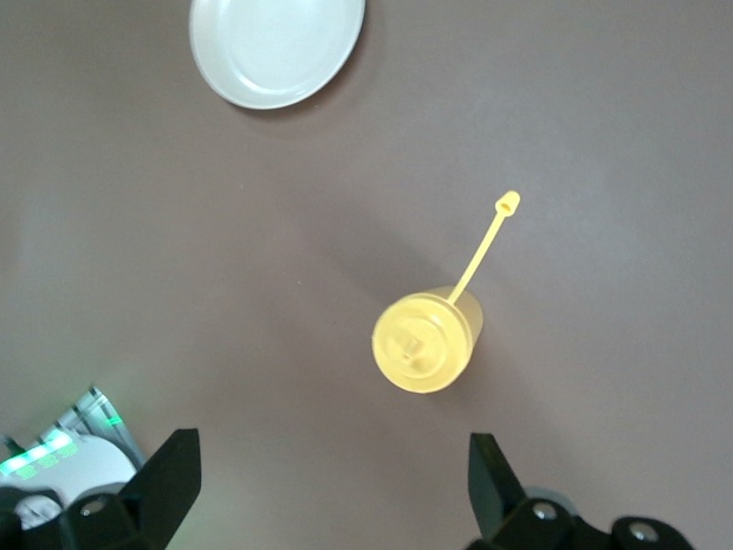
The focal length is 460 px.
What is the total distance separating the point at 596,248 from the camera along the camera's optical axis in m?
0.41

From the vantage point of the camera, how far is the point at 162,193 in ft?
1.78

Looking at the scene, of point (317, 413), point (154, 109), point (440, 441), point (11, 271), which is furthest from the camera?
point (11, 271)

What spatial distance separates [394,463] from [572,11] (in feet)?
1.51

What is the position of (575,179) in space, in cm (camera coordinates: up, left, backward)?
(8.6, -18.8, -40.8)

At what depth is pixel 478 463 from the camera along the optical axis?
0.437 feet

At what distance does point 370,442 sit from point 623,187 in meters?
0.34

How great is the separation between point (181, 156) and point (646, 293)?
0.51 metres

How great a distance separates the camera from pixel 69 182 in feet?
1.92

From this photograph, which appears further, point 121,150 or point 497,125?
point 121,150

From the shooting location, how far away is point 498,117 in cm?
42.5

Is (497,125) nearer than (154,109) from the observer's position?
Yes

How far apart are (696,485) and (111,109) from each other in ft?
2.41

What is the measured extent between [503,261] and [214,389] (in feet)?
1.16

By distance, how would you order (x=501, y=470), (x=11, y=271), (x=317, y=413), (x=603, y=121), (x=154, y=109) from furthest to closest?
1. (x=11, y=271)
2. (x=154, y=109)
3. (x=317, y=413)
4. (x=603, y=121)
5. (x=501, y=470)

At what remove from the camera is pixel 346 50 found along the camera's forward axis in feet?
1.47

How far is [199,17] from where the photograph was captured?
1.643 feet

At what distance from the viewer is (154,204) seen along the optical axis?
54.8cm

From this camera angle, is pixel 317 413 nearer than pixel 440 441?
No

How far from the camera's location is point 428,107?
44.5 cm

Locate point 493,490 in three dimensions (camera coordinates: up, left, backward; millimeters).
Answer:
(-55, -32, -115)

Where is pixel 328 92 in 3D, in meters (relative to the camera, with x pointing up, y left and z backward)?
(0.190, 0.040, -0.475)

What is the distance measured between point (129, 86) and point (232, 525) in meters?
0.54
